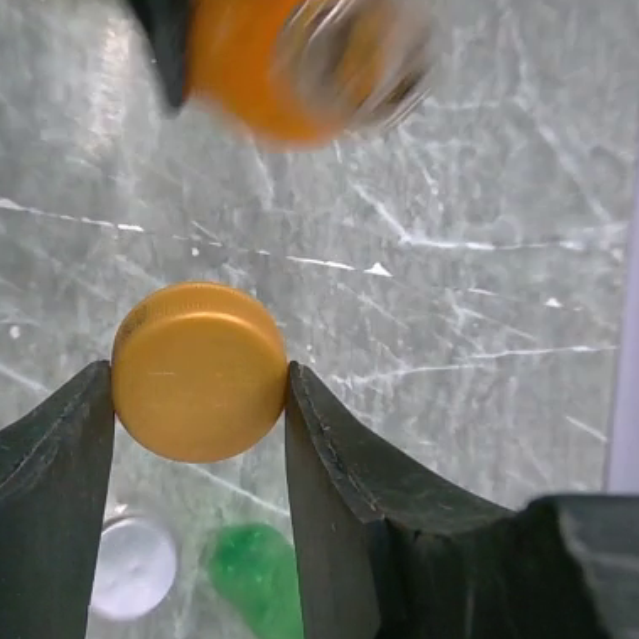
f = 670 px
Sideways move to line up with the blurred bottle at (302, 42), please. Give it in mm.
27 mm to the right, roughly.
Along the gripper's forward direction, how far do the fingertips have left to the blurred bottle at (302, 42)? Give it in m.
Approximately 0.088 m.
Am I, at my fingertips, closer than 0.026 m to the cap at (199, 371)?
Yes.
